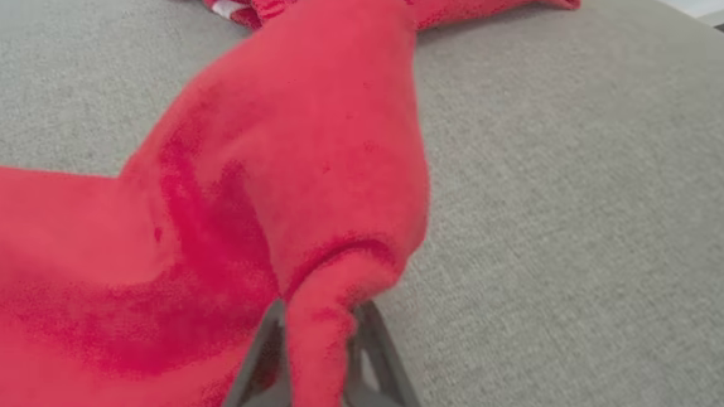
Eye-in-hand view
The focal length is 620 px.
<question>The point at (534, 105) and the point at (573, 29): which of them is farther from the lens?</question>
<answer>point at (573, 29)</answer>
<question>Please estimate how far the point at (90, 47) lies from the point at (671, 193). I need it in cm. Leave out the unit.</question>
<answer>26.0</answer>
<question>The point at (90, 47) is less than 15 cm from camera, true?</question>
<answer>No</answer>
